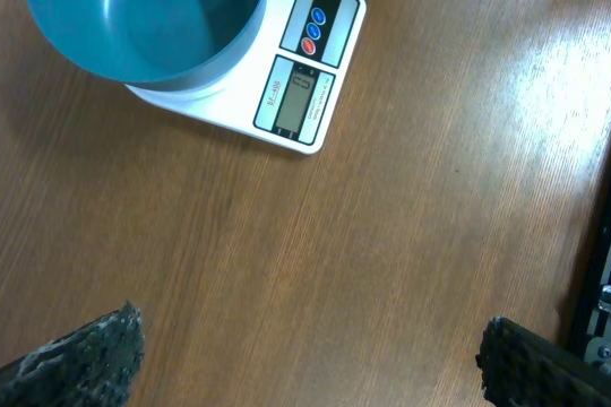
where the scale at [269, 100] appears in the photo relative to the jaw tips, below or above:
above
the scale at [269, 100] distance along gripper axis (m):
0.256
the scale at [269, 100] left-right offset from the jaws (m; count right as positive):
-0.042
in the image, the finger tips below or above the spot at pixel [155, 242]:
below
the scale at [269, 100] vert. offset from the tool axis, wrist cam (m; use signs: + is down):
-0.013
